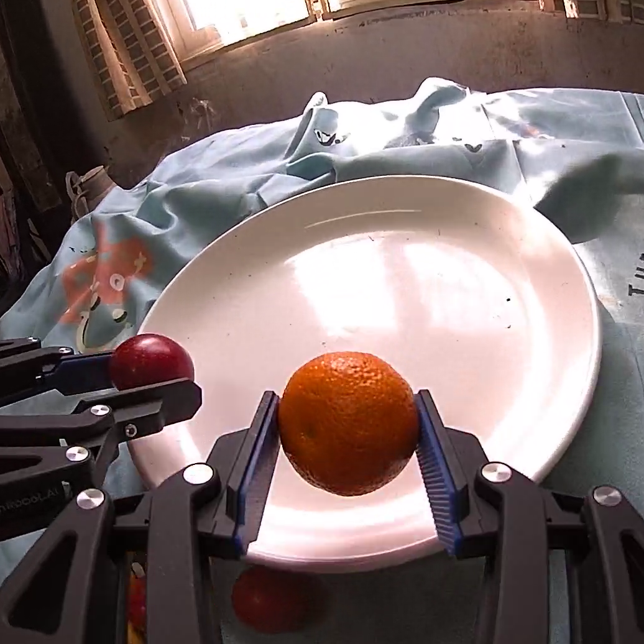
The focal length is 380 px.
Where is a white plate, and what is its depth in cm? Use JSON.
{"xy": [446, 278], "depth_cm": 22.2}
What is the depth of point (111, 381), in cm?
15.5
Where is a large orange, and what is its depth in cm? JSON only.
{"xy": [349, 430], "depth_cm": 9.5}
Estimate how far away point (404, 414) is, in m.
0.100
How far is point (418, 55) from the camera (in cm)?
79.1
